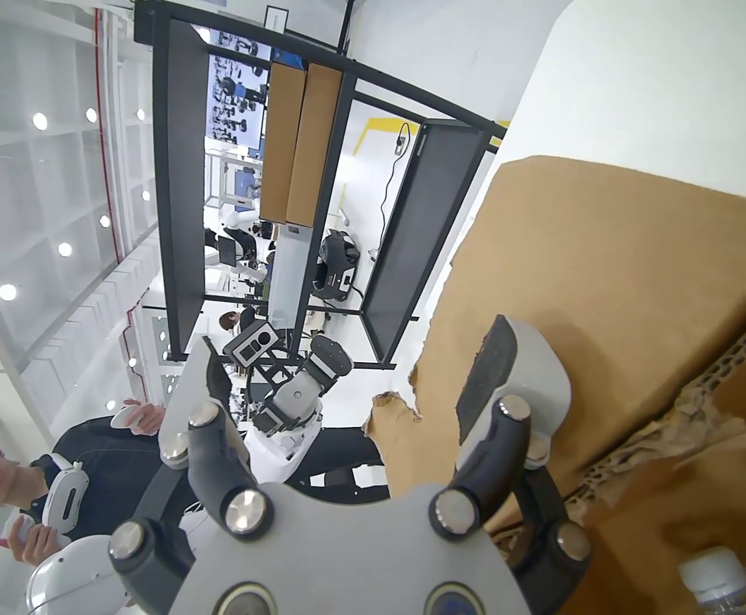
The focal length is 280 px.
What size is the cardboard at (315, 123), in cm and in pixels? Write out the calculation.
Real size: about 29.8 cm
Edge pixels: (296, 223), (326, 67)
Size in pixels = sqrt((326 - 296)^2 + (223 - 67)^2) = 159 px
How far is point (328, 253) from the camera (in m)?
2.151
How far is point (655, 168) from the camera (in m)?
0.185
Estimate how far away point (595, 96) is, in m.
0.223
